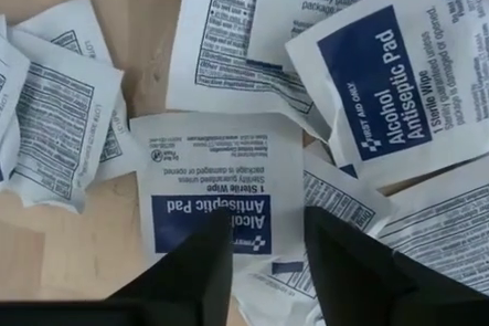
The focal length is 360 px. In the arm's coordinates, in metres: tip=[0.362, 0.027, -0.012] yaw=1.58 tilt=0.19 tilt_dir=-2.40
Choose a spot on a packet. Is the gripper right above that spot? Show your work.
Packet: pixel (407, 65)
Where the gripper would land: (277, 226)
Gap right in the picture: about 0.032 m
Gap up in the picture: about 0.047 m
Picture right, in the arm's axes = (cos(yaw), sin(yaw)) = (cos(1.58), sin(1.58)) = (-0.009, 1.000)
Picture up, in the arm's axes = (-sin(yaw), cos(yaw)) = (-1.000, -0.009)
Move = gap right * picture right + gap up * picture up = 0.032 * (-0.009, 1.000) + 0.047 * (-1.000, -0.009) = (-0.047, 0.032) m
Target = tip + move = (0.362, 0.027) + (-0.047, 0.032) = (0.315, 0.059) m
Distance to move = sqrt((-0.047)^2 + 0.032^2) = 0.057 m
Lined up (within 0.02 m)? 0.057 >= 0.02, so no
